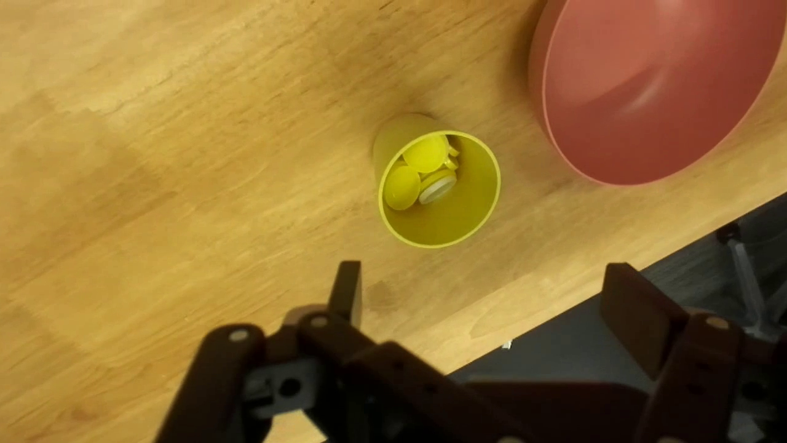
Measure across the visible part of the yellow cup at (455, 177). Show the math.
Actual size ≈ 7.8 cm
Opposite edges: (378, 186), (499, 172)
Size in the image = √((499 − 378)² + (186 − 172)²) = 122 px
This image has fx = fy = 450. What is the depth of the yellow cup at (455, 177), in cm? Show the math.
Distance from the camera = focal length × actual size ÷ size in the image = 450 × 7.8 ÷ 122 = 28.8 cm
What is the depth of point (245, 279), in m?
0.370
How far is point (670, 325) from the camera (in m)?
0.124
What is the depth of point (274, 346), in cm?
11.2
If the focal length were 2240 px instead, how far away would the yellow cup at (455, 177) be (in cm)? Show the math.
Distance from the camera = focal length × actual size ÷ size in the image = 2240 × 7.8 ÷ 122 = 143.2 cm
